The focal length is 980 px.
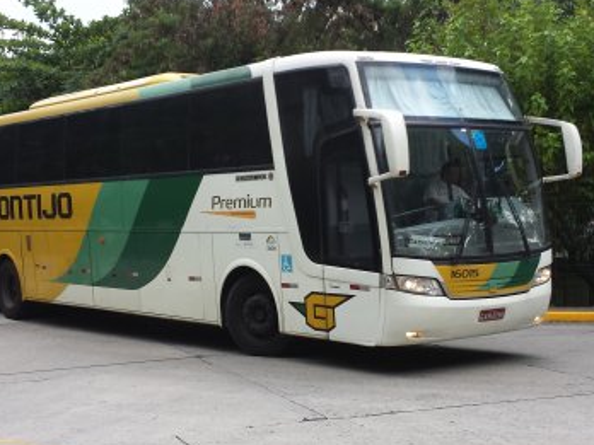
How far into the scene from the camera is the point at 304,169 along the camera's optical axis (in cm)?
1063

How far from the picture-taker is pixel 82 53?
35.1 m

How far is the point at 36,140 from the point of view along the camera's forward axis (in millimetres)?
15357

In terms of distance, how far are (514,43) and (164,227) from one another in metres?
7.89

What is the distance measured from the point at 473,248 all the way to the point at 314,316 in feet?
6.08

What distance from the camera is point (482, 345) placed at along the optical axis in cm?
1241

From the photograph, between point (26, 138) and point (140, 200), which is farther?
point (26, 138)

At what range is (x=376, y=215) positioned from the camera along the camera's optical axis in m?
9.83

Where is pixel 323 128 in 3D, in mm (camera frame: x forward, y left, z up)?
(10413, -279, 990)

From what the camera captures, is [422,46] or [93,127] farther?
[422,46]

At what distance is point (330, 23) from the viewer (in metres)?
26.4

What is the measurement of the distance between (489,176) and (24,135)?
27.4ft

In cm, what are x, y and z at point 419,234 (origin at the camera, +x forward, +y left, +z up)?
(985, -122, -12)

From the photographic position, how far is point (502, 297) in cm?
1029

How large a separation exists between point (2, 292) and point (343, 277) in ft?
27.9

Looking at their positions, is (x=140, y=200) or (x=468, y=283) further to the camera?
(x=140, y=200)

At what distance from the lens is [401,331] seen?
9771mm

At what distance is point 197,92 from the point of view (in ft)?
40.2

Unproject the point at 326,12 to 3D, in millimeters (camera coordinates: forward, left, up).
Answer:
(26541, -801, 5631)

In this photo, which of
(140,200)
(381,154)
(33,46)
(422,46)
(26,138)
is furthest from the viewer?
(33,46)

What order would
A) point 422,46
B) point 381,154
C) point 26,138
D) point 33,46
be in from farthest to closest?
point 33,46
point 422,46
point 26,138
point 381,154

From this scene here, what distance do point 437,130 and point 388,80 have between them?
737 millimetres

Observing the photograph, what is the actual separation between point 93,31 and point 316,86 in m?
27.8
